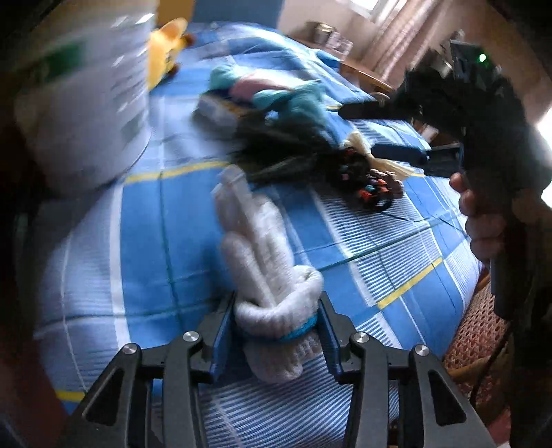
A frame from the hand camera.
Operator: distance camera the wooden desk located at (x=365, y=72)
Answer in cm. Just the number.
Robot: 71.3
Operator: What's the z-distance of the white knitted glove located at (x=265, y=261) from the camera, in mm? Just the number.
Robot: 104
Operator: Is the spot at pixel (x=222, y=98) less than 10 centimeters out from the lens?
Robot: nope
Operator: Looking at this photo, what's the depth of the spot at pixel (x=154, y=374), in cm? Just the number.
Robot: 6.1
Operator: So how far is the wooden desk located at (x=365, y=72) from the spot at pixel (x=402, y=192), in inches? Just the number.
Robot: 38.0
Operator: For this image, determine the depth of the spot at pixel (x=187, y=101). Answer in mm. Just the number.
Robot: 207
